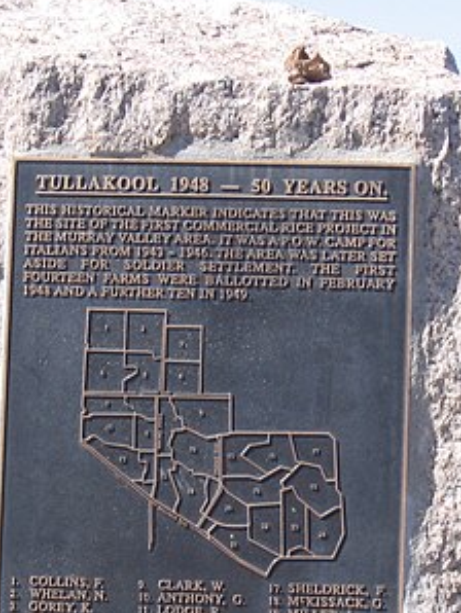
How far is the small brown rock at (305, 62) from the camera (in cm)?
445.7
